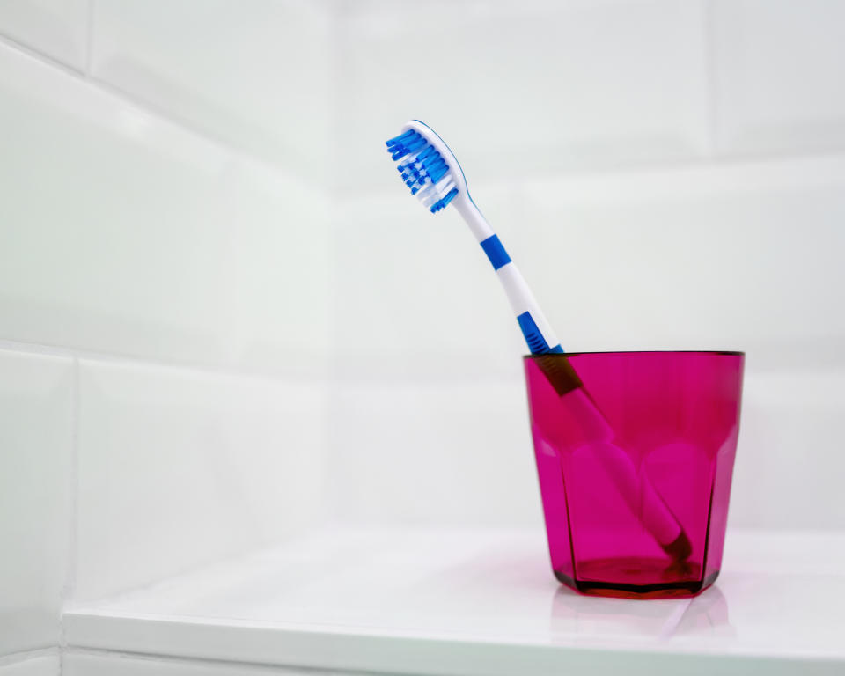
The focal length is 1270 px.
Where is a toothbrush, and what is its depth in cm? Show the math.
Location: (535, 327)
Opposite edges: (405, 127), (683, 560)
Size in the image = sqrt((683 - 405)**2 + (560 - 127)**2) = 515 px
True size ~ 19.0 cm
Depth = focal length * true size / size in the image = 1270 * 19.0 / 515 = 46.9 cm
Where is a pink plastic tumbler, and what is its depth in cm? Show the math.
Location: (635, 466)
Opposite edges: (634, 352), (637, 597)
Size in the image = sqrt((637 - 634)**2 + (597 - 352)**2) = 245 px
True size ~ 8.8 cm
Depth = focal length * true size / size in the image = 1270 * 8.8 / 245 = 45.6 cm
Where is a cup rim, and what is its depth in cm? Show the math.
Location: (642, 353)
Opposite edges: (524, 355), (742, 351)
Size in the image = sqrt((742 - 524)**2 + (355 - 351)**2) = 218 px
True size ~ 7.9 cm
Depth = focal length * true size / size in the image = 1270 * 7.9 / 218 = 46.0 cm
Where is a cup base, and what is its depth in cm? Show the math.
Location: (638, 580)
Opposite edges: (555, 576), (714, 580)
Size in the image = sqrt((714 - 555)**2 + (580 - 576)**2) = 159 px
True size ~ 5.7 cm
Depth = focal length * true size / size in the image = 1270 * 5.7 / 159 = 45.5 cm
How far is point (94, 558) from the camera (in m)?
0.468
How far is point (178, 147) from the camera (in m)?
0.526
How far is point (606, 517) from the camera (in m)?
0.460
